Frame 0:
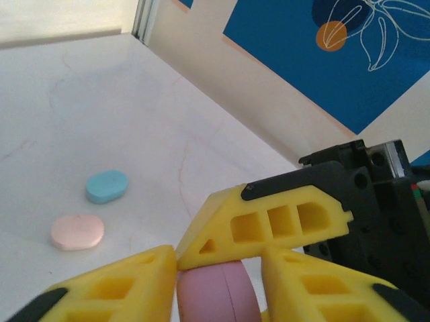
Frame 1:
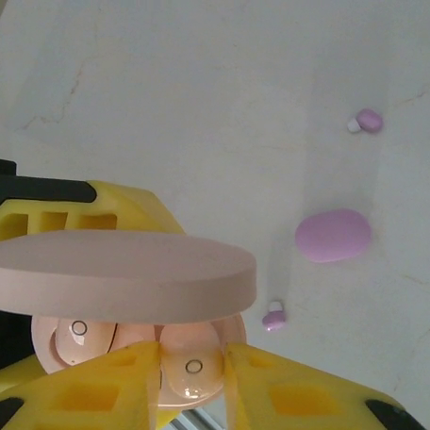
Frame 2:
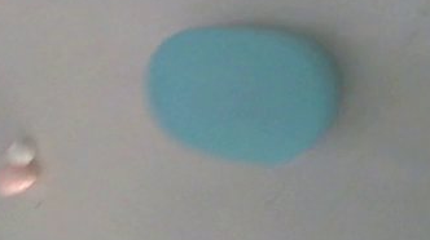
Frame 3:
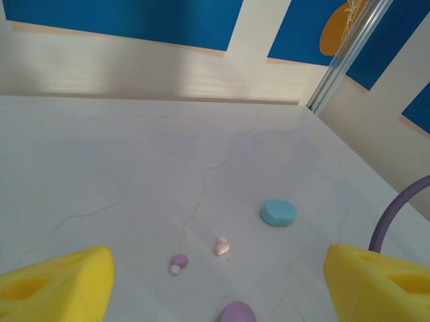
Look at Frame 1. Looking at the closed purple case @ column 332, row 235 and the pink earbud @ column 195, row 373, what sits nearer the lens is the pink earbud.
